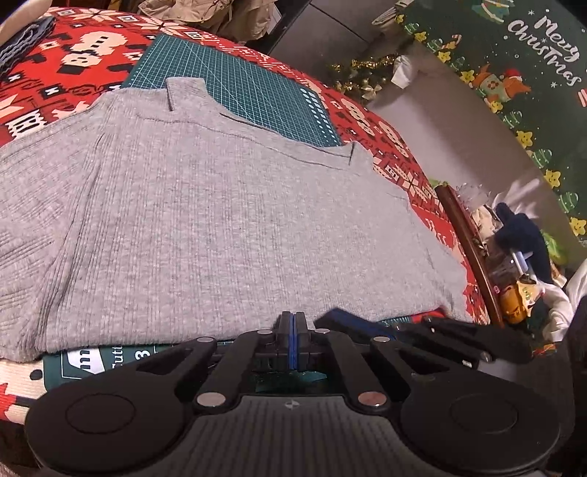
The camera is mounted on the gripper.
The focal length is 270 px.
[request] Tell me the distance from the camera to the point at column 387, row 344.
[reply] 9.2 centimeters.
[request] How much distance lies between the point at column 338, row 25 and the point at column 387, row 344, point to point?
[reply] About 175.4 centimeters apart.
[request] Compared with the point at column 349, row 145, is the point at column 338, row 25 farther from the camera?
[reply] Yes
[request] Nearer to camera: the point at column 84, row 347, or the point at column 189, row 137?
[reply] The point at column 84, row 347 is nearer.
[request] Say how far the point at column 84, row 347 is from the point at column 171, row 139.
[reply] They're about 15.1 centimeters apart.
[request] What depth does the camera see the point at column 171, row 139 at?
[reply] Roughly 17.5 centimeters from the viewpoint.
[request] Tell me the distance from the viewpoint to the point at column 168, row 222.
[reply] Around 14.9 centimeters.
